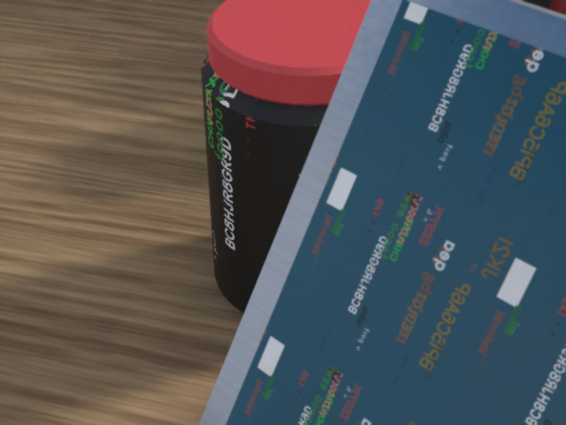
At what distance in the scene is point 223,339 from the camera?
0.341 meters

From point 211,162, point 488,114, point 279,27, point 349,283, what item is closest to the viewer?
point 488,114

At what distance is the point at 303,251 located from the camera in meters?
0.218

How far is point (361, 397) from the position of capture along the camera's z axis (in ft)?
0.679

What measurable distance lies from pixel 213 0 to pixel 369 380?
1.487 ft

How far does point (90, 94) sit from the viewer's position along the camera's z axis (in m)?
0.495

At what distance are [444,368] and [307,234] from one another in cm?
5.2

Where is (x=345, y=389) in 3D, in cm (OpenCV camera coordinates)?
(1.7, 4.8, 21.0)

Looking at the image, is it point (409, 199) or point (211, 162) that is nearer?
point (409, 199)

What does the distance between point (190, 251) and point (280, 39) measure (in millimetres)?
141

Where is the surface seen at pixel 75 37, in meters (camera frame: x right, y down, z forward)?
(-0.147, -0.124, 0.553)

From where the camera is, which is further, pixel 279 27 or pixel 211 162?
pixel 211 162

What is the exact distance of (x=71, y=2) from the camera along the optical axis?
0.596m

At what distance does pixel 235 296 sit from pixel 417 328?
15.4 centimetres

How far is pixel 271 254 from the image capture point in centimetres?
22.4

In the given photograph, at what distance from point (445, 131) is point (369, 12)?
0.040 m

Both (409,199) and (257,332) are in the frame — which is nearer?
(409,199)

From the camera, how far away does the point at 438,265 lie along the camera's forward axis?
19.5 cm

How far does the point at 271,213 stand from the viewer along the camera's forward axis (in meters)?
0.299

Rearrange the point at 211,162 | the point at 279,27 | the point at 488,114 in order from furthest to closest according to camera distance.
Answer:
the point at 211,162, the point at 279,27, the point at 488,114

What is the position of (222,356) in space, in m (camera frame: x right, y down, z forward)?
(-0.026, 0.062, 0.334)

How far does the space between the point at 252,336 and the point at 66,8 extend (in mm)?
436

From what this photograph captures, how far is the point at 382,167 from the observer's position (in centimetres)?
20.4
